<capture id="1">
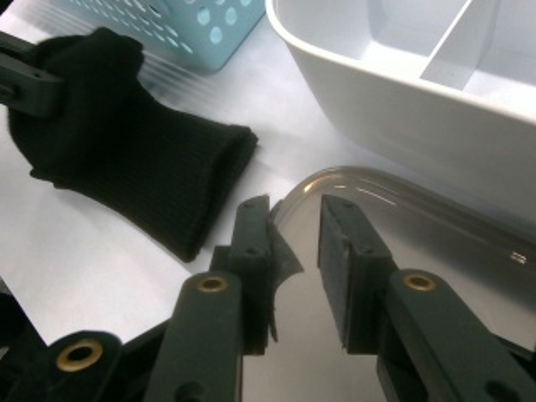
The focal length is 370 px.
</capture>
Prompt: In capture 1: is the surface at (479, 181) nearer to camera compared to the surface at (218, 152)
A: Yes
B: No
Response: A

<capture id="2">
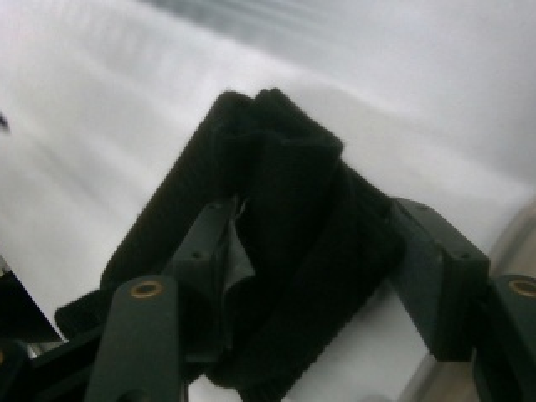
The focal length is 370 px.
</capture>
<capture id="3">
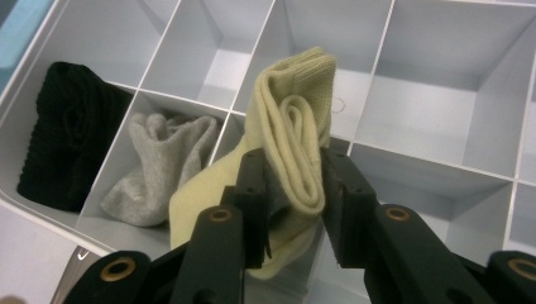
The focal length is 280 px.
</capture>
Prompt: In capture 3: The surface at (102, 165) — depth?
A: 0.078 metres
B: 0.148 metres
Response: B

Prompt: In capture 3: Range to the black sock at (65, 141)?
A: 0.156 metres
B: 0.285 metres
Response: A

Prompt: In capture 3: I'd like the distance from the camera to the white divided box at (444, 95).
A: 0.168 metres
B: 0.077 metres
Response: A

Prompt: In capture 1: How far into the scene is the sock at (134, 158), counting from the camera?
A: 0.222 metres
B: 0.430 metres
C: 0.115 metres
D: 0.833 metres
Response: A

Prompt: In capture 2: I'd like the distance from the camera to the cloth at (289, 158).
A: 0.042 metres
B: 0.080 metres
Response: B

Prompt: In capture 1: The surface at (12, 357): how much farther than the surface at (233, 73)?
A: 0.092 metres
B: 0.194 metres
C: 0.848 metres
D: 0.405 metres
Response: A

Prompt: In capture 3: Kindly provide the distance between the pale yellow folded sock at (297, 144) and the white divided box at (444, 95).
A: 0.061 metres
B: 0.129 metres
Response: B

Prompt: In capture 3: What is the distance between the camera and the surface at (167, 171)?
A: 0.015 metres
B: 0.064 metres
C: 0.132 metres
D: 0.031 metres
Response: C

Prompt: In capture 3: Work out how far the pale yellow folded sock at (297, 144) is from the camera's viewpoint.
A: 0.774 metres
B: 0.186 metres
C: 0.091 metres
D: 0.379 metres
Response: C

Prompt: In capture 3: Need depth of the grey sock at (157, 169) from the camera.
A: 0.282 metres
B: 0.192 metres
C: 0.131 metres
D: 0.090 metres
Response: C

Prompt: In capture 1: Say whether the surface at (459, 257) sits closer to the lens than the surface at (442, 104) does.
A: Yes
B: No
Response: B

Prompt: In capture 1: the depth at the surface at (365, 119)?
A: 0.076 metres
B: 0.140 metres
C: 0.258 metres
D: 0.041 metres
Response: B

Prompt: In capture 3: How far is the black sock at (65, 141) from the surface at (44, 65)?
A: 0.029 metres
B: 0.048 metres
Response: B

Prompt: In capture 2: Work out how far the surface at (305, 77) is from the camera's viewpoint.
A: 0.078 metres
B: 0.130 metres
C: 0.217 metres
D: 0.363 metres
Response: B

